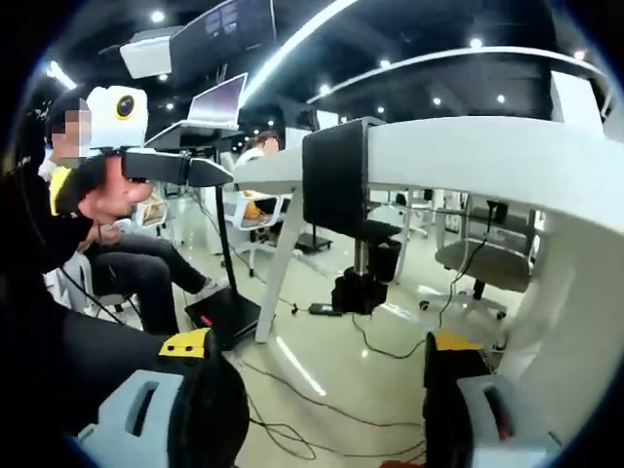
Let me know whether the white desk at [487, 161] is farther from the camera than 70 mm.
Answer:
No.
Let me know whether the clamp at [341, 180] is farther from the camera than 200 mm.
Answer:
No.
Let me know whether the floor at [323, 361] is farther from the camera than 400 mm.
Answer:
Yes.
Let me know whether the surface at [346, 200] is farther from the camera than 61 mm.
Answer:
Yes.
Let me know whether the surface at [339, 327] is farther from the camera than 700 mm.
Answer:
Yes.
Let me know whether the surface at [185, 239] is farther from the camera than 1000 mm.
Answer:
Yes.
